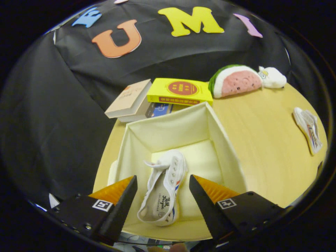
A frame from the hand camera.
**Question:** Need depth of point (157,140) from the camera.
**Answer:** Maybe 27.9 centimetres.

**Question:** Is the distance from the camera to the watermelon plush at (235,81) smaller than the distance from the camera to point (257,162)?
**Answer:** no

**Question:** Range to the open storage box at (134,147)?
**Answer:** Depth: 23.9 centimetres.

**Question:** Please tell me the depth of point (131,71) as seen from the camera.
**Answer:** About 60.1 centimetres.

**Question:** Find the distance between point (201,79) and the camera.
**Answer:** Roughly 64.5 centimetres.

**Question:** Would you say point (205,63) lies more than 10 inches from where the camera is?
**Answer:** yes

